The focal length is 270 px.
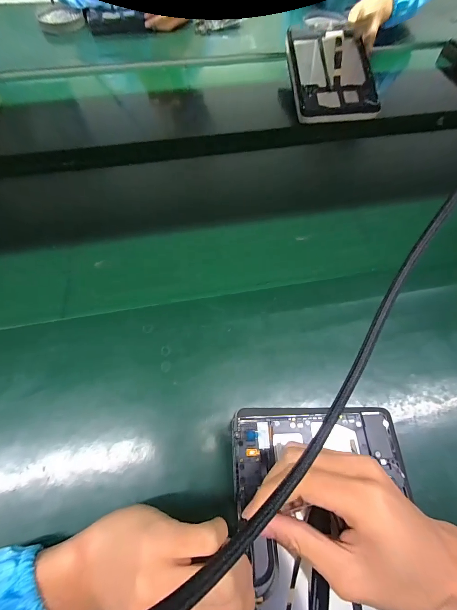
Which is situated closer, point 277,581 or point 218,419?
point 277,581

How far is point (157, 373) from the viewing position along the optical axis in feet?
1.028

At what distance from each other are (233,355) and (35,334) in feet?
0.777

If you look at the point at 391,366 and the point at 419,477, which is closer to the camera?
the point at 419,477

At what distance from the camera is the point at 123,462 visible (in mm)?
273

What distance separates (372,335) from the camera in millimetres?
145

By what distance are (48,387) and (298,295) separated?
31.0cm

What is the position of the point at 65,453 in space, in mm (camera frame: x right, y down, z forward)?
(-165, 149, 276)

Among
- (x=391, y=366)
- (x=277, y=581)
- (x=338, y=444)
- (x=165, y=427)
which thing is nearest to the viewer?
(x=277, y=581)

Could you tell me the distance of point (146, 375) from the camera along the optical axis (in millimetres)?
312

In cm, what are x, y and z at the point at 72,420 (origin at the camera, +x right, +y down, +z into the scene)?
(-16.5, 12.2, 28.9)

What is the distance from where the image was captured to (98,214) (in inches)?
28.74

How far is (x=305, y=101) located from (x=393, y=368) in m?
0.512

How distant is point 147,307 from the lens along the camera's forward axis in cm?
34.6

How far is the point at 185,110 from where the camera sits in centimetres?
93.2

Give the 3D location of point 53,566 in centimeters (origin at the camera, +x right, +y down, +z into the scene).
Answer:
(-12.8, 19.1, 20.0)

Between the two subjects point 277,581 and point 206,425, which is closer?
point 277,581

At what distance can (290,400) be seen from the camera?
30.2 centimetres

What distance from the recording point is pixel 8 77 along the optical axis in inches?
23.65

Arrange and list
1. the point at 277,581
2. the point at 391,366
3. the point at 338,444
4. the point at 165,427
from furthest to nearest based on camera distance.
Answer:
the point at 391,366, the point at 165,427, the point at 338,444, the point at 277,581

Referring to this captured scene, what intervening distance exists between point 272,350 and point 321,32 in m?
0.670

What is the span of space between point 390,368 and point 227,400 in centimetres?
19.5

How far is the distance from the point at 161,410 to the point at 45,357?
15.1cm
